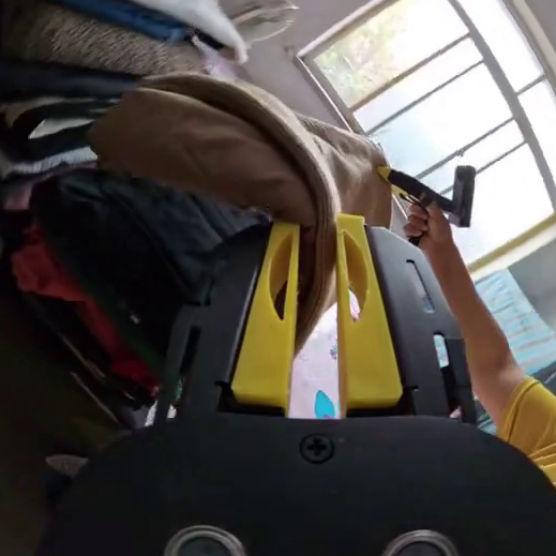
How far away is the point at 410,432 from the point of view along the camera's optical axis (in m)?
0.05

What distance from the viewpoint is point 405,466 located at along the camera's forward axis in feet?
0.16

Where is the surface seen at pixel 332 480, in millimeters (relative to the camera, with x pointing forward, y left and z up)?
(48, -9, -37)

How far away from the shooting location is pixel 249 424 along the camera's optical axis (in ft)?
0.19

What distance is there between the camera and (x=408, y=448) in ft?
0.17

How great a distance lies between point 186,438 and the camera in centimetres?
5.6

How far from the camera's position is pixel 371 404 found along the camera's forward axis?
0.07 metres

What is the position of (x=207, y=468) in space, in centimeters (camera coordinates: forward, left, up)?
(5.1, 1.4, -3.6)

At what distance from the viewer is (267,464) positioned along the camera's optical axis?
52mm

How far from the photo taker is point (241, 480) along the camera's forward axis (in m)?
0.05

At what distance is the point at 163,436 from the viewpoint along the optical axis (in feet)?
0.18

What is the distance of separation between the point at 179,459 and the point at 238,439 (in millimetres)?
12

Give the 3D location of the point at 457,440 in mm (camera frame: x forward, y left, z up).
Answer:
(50, -34, -34)
